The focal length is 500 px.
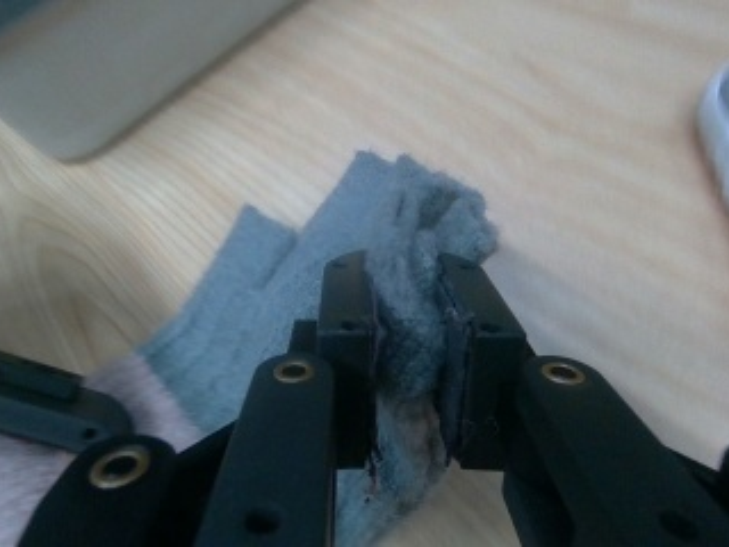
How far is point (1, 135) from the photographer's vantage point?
29.1cm

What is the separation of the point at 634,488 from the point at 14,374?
0.134 m

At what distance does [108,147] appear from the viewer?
26.5 cm

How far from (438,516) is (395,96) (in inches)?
7.26

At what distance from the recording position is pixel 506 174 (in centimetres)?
20.6

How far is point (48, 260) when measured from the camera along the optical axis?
23.1 centimetres

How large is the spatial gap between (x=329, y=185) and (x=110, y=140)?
0.133 meters

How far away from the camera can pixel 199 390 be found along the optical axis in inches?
5.30

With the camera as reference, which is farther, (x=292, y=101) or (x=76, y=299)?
(x=292, y=101)

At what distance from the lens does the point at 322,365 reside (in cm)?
7.2

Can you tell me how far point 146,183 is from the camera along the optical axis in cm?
24.5

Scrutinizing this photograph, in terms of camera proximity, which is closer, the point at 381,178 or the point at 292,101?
the point at 381,178

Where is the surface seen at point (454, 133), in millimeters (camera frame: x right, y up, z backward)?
(40, 63, -223)

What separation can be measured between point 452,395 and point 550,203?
132 millimetres

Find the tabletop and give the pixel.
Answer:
(572,147)

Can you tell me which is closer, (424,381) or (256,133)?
(424,381)

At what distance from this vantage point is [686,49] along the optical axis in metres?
0.222

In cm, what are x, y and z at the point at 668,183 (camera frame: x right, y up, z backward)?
(11.5, 3.4, -18.9)
